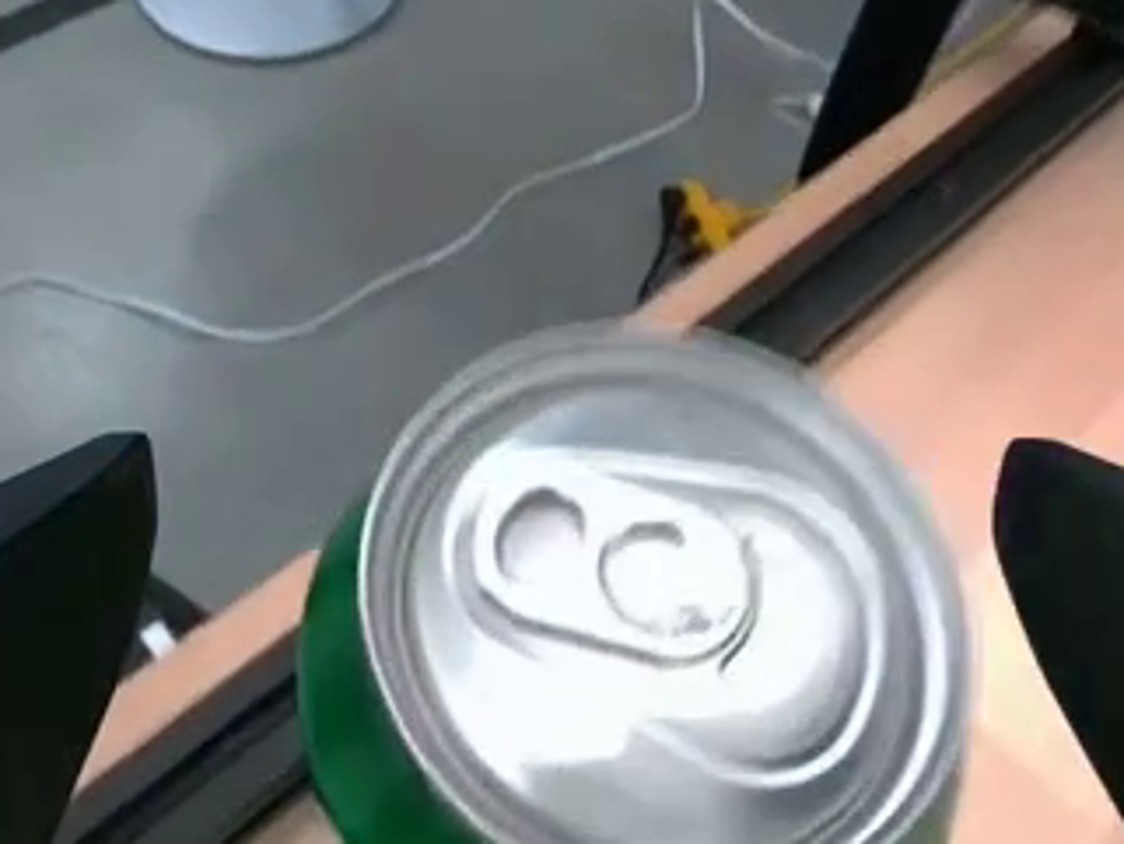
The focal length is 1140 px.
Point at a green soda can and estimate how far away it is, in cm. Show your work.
Pixel: (632, 670)
Edges: (306, 621), (961, 621)
Apparent size = 961 - 306 = 655 px
Actual size ≈ 5.8 cm
Depth = focal length * actual size / apparent size = 1140 * 5.8 / 655 = 10.1 cm
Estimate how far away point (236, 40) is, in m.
1.63
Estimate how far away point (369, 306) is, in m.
1.35
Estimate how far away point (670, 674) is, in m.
0.10
